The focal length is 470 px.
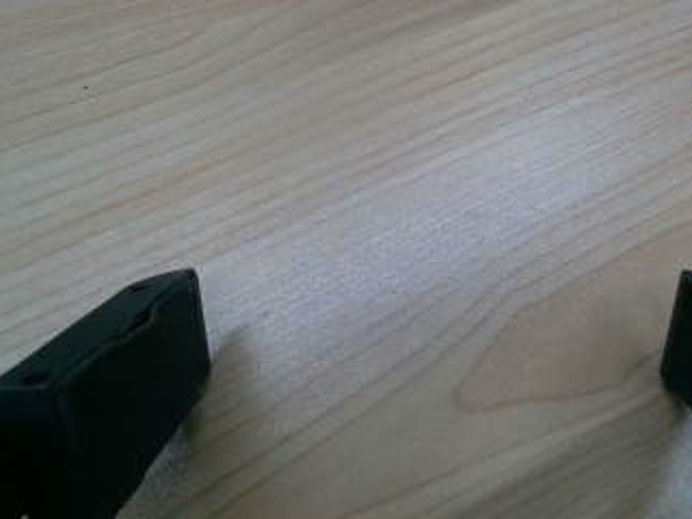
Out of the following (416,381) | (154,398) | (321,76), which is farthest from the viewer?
(321,76)

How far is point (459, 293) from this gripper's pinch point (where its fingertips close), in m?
0.011

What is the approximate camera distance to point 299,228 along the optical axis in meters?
0.114

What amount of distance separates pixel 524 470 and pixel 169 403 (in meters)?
0.065

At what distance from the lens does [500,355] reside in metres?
0.096

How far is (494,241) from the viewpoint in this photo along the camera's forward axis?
10.8cm

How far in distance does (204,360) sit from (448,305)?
0.053 m

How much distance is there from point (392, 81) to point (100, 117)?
81 mm

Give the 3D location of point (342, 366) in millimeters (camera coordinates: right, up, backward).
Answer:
(0, -22, -99)

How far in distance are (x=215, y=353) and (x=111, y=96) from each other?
8.4cm

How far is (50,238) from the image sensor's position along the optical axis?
0.118 m

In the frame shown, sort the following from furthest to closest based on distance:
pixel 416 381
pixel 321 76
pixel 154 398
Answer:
1. pixel 321 76
2. pixel 416 381
3. pixel 154 398

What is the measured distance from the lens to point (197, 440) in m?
0.095

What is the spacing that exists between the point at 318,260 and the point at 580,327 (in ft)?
0.197

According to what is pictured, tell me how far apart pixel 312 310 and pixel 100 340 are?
0.046 metres

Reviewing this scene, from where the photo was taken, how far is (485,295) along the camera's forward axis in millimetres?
103

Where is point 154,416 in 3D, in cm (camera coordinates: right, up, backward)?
(-2.9, -2.4, -7.5)

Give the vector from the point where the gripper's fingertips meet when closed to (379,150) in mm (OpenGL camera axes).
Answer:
(-11, 36, -10)

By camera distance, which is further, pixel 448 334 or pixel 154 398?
pixel 448 334

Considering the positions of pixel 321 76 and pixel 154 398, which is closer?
pixel 154 398

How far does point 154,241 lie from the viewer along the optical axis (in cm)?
11.6

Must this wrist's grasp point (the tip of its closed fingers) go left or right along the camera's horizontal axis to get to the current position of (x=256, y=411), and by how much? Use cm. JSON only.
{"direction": "left", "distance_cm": 3.8}

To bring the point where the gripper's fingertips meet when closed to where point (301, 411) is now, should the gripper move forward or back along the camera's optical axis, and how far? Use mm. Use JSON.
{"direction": "back", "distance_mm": 17}

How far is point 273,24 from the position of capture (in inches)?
5.77

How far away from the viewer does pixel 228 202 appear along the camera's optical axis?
0.119 meters

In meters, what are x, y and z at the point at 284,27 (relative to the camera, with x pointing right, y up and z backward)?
(-0.019, 0.071, -0.146)
